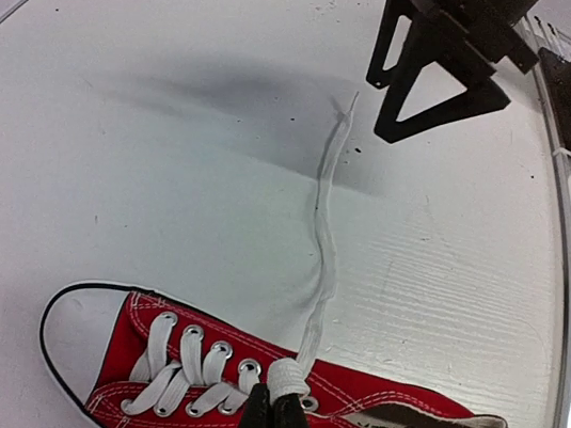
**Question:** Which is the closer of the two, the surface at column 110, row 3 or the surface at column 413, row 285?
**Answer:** The surface at column 413, row 285.

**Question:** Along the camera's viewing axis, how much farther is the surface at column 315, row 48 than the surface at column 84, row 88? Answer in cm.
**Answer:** 5.3 cm.

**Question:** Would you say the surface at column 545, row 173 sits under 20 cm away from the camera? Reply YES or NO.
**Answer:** NO.

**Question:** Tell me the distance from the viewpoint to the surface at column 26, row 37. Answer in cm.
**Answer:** 32.3 cm.

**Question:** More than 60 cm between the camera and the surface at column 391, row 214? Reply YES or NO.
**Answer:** NO.

